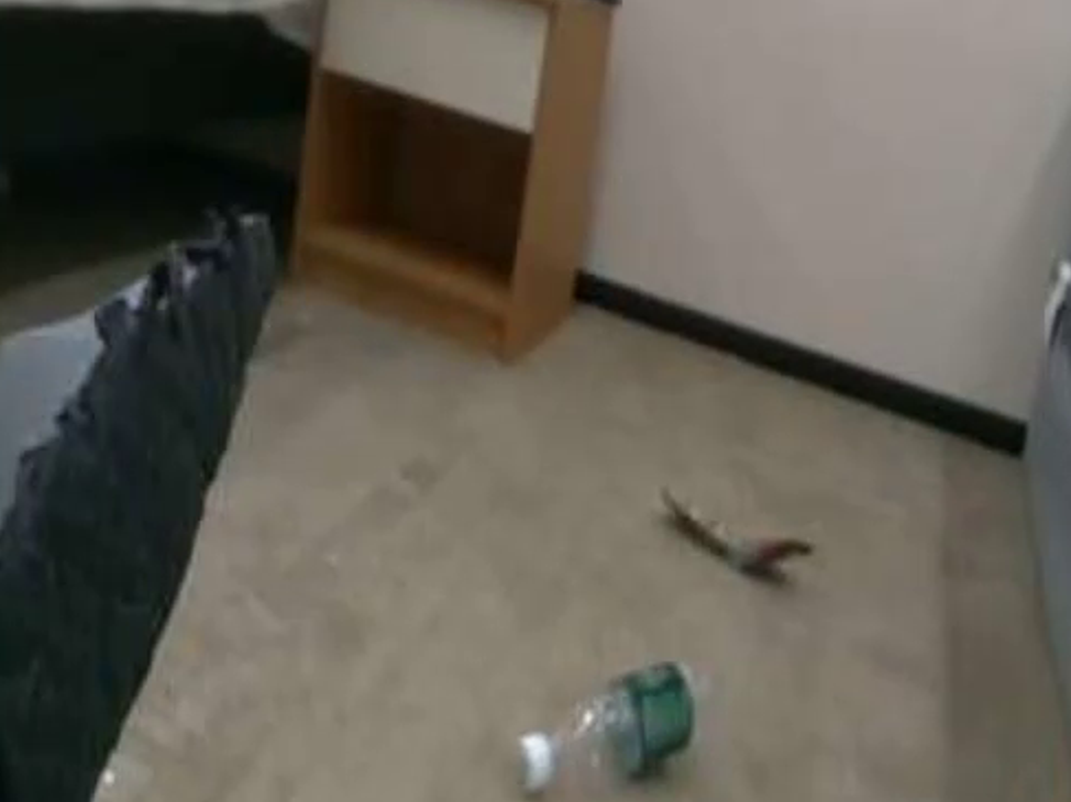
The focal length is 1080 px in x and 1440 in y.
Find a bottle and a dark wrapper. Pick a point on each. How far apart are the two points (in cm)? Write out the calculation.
Bottle: at (619, 726), depth ≈ 89.6 cm
Dark wrapper: at (740, 543), depth ≈ 126.3 cm
Gap across the image ≈ 14.6 cm
Depth gap = 126.3 − 89.6 = 36.7 cm
Straight-line distance = √(gap across the image² + depth gap²) = √(14.6² + 36.7²) = 39.5 cm
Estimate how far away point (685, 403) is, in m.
1.691
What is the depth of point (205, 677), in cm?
88.0
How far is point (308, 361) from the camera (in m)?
1.492
